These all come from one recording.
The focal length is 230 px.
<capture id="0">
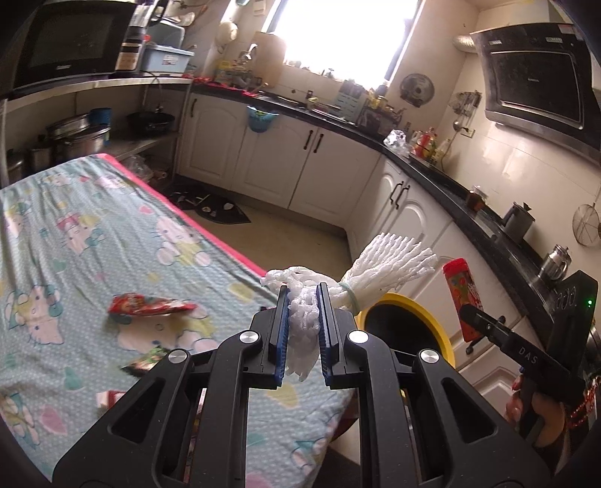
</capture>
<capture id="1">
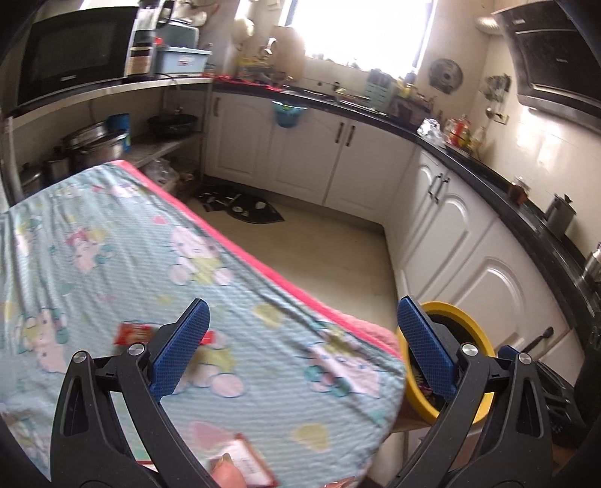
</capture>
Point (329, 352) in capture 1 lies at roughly 0.24 m from the camera.
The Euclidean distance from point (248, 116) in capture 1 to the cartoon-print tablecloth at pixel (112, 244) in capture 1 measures 1.20 m.
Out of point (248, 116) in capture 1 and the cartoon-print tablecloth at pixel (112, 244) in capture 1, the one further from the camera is point (248, 116) in capture 1.
